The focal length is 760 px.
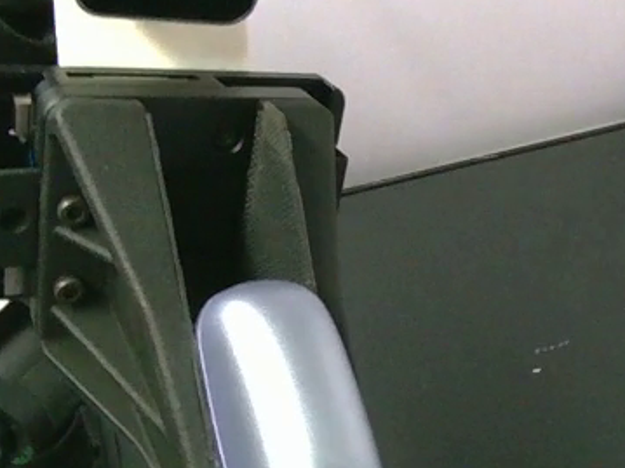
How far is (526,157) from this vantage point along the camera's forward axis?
81.4 cm

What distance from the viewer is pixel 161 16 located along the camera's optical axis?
0.586 feet

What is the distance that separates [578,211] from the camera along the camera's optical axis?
2.409 feet

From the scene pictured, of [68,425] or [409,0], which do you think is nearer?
[68,425]

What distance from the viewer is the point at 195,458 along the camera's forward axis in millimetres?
151

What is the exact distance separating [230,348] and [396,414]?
0.434m

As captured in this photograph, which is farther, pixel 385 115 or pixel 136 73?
pixel 385 115

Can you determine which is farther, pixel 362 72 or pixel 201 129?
pixel 362 72

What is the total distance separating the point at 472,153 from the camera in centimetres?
87.6

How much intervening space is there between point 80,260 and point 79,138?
32 millimetres

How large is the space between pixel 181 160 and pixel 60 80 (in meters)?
0.033

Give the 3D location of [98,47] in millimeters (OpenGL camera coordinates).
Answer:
(-50, 44, -182)

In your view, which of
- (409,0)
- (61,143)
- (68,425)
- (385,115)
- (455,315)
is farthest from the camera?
(385,115)

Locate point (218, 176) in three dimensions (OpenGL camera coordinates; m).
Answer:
(-0.023, 0.015, -0.190)

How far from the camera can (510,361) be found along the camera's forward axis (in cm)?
59.3

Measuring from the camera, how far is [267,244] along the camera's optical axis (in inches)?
6.98

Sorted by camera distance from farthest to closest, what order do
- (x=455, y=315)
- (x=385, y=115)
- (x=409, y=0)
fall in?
1. (x=385, y=115)
2. (x=409, y=0)
3. (x=455, y=315)

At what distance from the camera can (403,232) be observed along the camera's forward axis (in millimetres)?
726

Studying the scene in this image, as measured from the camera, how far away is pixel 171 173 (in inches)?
7.26

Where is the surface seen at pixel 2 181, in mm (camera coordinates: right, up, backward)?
(-71, 13, -184)

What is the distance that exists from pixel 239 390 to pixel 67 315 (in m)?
0.062

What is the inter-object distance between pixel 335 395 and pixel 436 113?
2.344ft

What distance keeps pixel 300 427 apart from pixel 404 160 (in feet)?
2.384
